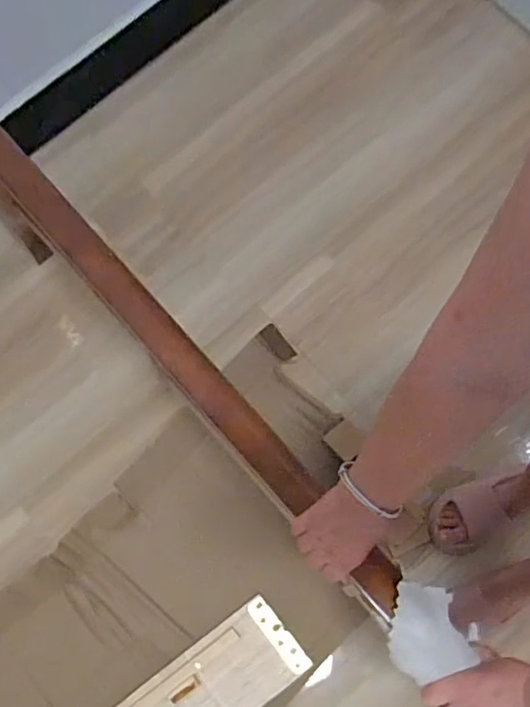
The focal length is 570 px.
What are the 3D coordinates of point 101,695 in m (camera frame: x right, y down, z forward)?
(-0.296, 0.611, 0.877)

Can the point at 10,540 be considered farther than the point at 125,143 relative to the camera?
No

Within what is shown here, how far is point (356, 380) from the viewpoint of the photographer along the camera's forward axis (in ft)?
3.897

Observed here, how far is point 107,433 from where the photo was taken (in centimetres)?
112.7

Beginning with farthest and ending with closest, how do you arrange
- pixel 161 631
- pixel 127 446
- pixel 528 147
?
pixel 528 147, pixel 127 446, pixel 161 631

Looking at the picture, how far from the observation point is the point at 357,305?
1.325 m

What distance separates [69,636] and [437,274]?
1.099 meters

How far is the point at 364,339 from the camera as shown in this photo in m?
1.268

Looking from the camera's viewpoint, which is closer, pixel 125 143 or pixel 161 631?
pixel 161 631

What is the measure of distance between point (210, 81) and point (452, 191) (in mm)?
628

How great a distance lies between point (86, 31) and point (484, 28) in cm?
93.6

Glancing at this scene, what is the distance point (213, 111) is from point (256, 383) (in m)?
0.728

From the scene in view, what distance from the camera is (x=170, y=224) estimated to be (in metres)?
1.377

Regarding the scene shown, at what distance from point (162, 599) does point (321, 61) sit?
4.392ft

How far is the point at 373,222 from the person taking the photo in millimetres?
1442

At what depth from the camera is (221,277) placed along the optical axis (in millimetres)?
1313

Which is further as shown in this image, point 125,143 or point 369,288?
point 125,143

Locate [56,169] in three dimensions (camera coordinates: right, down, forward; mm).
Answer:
(-470, -368, 1439)

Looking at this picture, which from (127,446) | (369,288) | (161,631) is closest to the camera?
(161,631)

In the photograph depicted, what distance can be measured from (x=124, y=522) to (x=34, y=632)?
259mm

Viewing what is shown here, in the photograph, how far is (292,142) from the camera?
1505 millimetres

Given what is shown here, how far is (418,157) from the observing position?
1.522 meters

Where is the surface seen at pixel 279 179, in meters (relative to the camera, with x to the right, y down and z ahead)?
(0.031, -0.352, 1.466)
